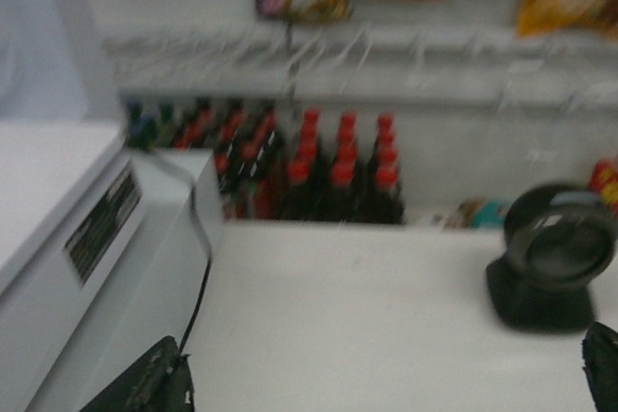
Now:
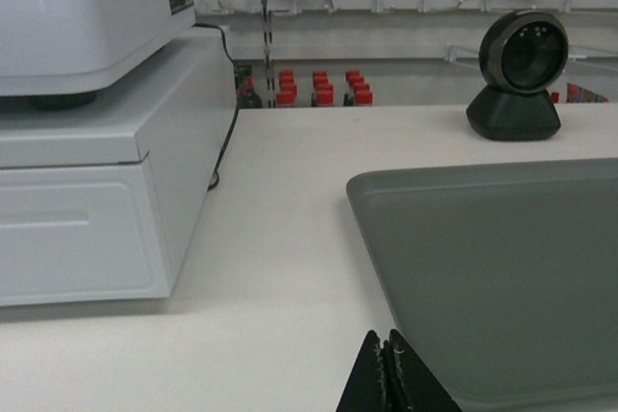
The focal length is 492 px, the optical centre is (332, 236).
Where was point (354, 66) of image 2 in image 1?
[389, 106]
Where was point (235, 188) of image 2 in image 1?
out of view
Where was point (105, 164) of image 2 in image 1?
out of view
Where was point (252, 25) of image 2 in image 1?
[275, 61]
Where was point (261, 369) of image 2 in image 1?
out of view
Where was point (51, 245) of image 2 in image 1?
out of view
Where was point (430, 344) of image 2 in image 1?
out of view
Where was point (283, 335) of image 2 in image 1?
out of view
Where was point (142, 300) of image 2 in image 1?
out of view
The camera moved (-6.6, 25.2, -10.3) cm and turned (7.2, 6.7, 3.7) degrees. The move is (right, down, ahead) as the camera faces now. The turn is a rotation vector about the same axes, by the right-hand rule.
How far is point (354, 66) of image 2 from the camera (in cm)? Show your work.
Match in image 1: (389, 106)
Lens distortion: small
With the camera's turn undone = (389, 106) rotated by (-7.2, -6.7, -3.7) degrees = (324, 169)
Parallax in y = 169 - 66 = 103 px
Pixels from centre = 169 - 236 = -67 px
Depth = (focal length * move down - pixels from centre * move ahead) / parallax = (492 * 25.2 - (-67) * (-10.3)) / 103 = (12398.4 - 690.1) / 103 = 11708.3 / 103 = 113.7 cm
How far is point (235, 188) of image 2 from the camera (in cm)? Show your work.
Match in image 1: out of view, so can't triangulate
Depth by eye ≈ 45.8 cm
